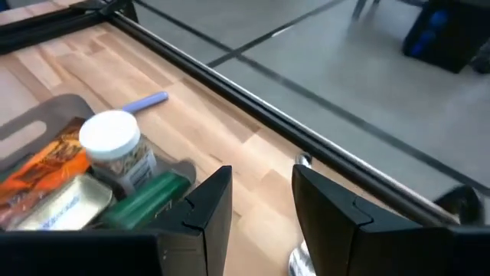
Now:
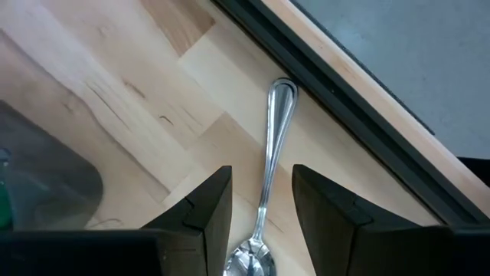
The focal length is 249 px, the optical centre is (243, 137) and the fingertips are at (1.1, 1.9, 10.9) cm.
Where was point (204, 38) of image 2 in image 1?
[255, 135]
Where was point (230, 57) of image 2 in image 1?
[270, 143]
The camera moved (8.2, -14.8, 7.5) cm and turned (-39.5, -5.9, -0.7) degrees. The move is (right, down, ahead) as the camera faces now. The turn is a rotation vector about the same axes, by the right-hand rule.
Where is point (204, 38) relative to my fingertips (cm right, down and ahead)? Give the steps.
Match in image 1: (255, 135)
Lens distortion: small
With the camera's turn undone = (255, 135) rotated by (39.5, 5.9, 0.7) degrees = (291, -73)
Parallax in y = -73 − 38 = -111 px
Pixels from centre = -73 − 137 = -210 px
Depth = (focal length × move down − pixels from centre × move ahead) ÷ parallax = (249 × (-14.8) − (-210) × 7.5) ÷ (-111) = (-3685.2 − (-1575)) ÷ (-111) = -2110.2 ÷ (-111) = 19.0 cm
Right of the camera = (x − centre x) × depth ÷ focal length = (204 − 243) × 19.0 ÷ 249 = -3.0 cm
Down from the camera = (y − centre y) × depth ÷ focal length = (38 − 137) × 19.0 ÷ 249 = -7.6 cm
From the fingertips = (right, down, depth) − fingertips = (-3.0, -7.6, 19.0) − (1.1, 1.9, 10.9) = (-4.1, -9.5, 8.1) cm
Would the fingertips close on that exact spot? no
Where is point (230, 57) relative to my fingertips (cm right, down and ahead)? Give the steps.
Match in image 1: (270, 143)
Lens distortion: small
With the camera's turn undone = (270, 143) rotated by (39.5, 5.9, 0.7) degrees = (310, -60)
Parallax in y = -60 − 57 = -117 px
Pixels from centre = -60 − 137 = -197 px
Depth = (focal length × move down − pixels from centre × move ahead) ÷ parallax = (249 × (-14.8) − (-197) × 7.5) ÷ (-117) = (-3685.2 − (-1477.5)) ÷ (-117) = -2207.7 ÷ (-117) = 18.9 cm
Right of the camera = (x − centre x) × depth ÷ focal length = (230 − 243) × 18.9 ÷ 249 = -1.0 cm
Down from the camera = (y − centre y) × depth ÷ focal length = (57 − 137) × 18.9 ÷ 249 = -6.1 cm
From the fingertips = (right, down, depth) − fingertips = (-1.0, -6.1, 18.9) − (1.1, 1.9, 10.9) = (-2.1, -8.0, 8.0) cm
Would the fingertips close on that exact spot? no
